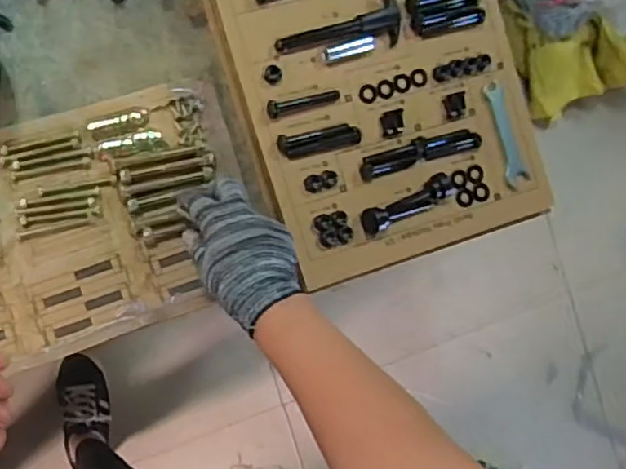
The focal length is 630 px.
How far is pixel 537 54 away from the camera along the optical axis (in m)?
1.731

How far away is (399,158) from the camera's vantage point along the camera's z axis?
2.235ft

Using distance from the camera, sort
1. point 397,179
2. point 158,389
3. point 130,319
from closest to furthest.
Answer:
1. point 130,319
2. point 397,179
3. point 158,389

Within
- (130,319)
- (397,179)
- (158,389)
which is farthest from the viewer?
(158,389)

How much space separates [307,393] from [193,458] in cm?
100.0

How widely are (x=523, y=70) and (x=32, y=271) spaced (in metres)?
1.472

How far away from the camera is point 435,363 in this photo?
162.9 cm

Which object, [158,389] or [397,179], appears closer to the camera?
[397,179]

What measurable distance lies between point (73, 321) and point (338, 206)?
0.938ft

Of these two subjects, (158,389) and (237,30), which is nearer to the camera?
(237,30)

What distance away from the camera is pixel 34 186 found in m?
0.573

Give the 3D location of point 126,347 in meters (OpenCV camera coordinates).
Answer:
(-0.396, 0.239, 1.276)

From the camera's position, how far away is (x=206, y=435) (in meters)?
1.350

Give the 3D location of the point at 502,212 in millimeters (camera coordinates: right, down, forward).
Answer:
(194, -22, 725)

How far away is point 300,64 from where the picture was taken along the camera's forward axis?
2.131 ft

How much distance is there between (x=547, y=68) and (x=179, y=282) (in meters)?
1.427

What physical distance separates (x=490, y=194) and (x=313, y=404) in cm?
35.4

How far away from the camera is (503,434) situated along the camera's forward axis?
5.698 ft

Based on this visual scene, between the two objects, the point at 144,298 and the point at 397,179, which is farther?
the point at 397,179

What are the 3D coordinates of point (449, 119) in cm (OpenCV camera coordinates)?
(13.7, -12.0, 71.4)

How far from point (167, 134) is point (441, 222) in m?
0.299

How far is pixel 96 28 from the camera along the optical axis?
2.035 ft

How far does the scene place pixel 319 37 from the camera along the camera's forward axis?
0.659 metres
